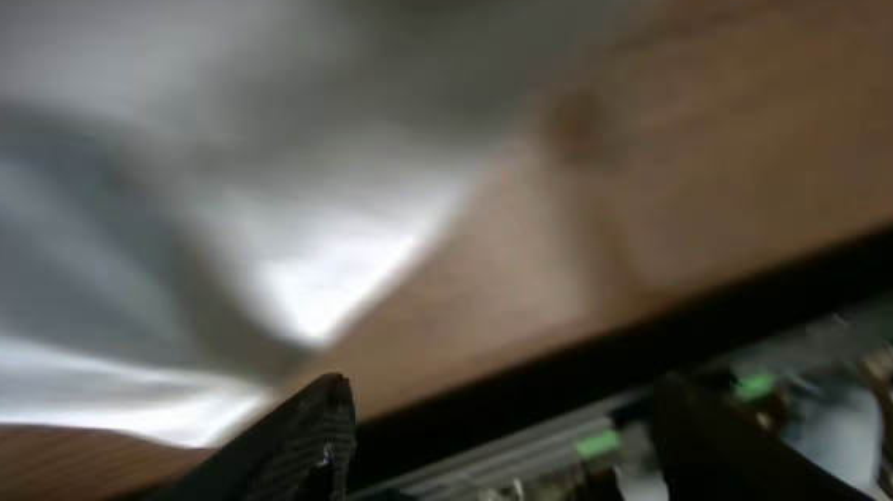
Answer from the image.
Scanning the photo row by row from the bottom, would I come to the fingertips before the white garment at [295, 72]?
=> Yes.
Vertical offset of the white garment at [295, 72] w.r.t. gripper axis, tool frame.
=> The TCP, moving up or down in the tool frame to center on the white garment, needs to go 5.8cm up.
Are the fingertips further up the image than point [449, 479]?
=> Yes.
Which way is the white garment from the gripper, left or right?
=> Horizontally, the white garment is offset from the gripper to the left.
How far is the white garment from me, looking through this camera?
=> In this image, the depth of the white garment is roughly 7.4cm.
